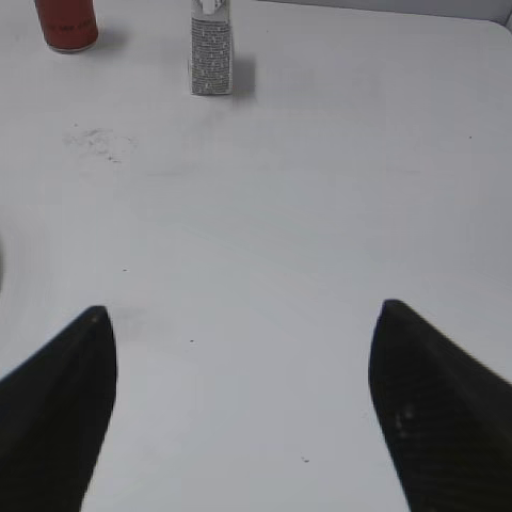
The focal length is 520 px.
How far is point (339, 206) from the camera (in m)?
0.42
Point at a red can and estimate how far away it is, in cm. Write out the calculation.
Location: (67, 22)
Opposite edges: (41, 26), (96, 26)
Size in the image = 96 - 41 = 55 px
Actual size ≈ 5.4 cm
Depth = focal length * actual size / size in the image = 520 * 5.4 / 55 = 51.1 cm
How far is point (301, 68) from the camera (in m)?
0.54
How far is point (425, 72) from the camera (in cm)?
54.8
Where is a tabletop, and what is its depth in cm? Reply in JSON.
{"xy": [335, 213], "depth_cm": 41.5}
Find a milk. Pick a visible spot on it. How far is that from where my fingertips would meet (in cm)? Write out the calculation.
Where the fingertips would meet: at (246, 346), depth ≈ 12.1 cm
Milk: at (212, 49), depth ≈ 48.1 cm
Ahead = object depth - fingertip depth = 48.1 - 12.1 = 36.0 cm
Right of the fingertips ≈ -3.5 cm
Down from the fingertips ≈ -19.7 cm
Straight-line distance = sqrt(ahead^2 + right^2 + down^2) = sqrt(36.0^2 + (-3.5)^2 + (-19.7)^2) = 41.2 cm
